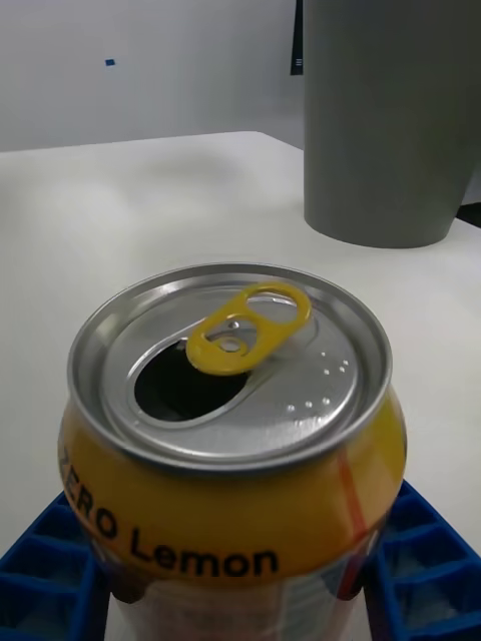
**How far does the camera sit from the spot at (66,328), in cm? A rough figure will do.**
around 28 cm

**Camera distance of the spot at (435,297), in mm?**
around 316 mm

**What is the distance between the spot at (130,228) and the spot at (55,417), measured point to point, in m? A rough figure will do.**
around 0.28 m

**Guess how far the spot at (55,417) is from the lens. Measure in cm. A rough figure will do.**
around 21 cm

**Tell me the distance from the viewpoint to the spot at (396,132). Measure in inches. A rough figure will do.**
around 13 in

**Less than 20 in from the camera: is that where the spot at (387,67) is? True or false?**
true

